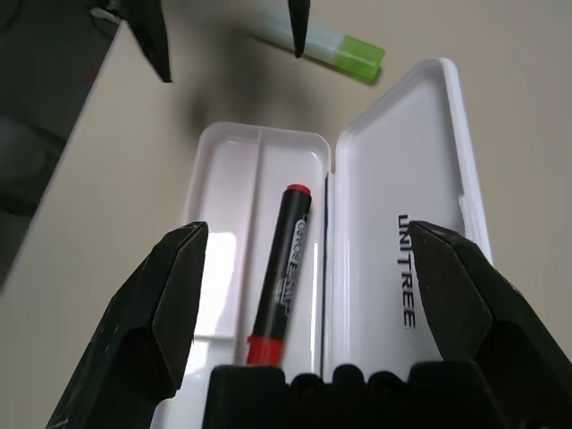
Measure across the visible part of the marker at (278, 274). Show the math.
Actual span ≈ 1.7 cm
Opposite edges: (266, 272), (296, 279)
Apparent span = √((296 - 266)² + (279 - 272)²) = 31 px
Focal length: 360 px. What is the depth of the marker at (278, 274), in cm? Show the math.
Depth = focal length · actual span / apparent span = 360 · 1.7 / 31 = 19.7 cm
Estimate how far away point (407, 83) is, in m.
0.185
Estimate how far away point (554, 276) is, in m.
0.213
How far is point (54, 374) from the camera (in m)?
0.173
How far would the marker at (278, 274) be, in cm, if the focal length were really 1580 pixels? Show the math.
Depth = focal length · actual span / apparent span = 1580 · 1.7 / 31 = 86.6 cm
